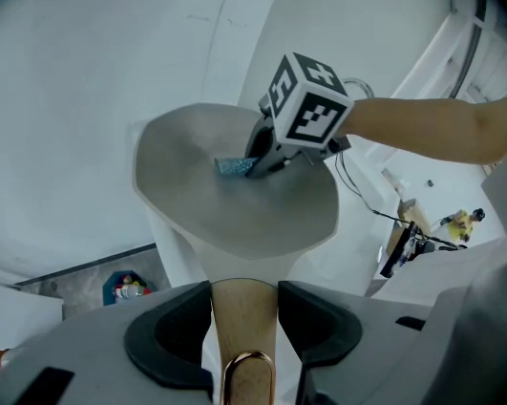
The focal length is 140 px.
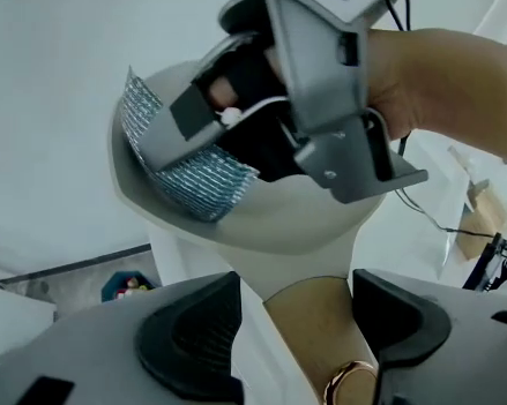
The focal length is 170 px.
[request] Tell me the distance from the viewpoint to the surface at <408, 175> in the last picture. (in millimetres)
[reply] approximately 84 mm
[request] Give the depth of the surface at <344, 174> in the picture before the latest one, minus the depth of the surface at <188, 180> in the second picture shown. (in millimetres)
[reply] 455 mm
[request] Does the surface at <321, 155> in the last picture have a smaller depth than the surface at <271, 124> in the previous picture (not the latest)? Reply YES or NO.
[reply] YES
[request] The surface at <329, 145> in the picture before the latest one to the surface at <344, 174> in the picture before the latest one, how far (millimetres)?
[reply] approximately 471 mm
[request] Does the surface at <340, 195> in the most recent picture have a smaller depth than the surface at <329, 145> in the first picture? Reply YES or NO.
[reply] YES
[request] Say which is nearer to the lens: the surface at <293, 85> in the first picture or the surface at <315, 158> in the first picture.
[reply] the surface at <293, 85> in the first picture
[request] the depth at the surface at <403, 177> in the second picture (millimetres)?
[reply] approximately 85 mm
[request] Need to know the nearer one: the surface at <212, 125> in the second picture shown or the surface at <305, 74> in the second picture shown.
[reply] the surface at <305, 74> in the second picture shown
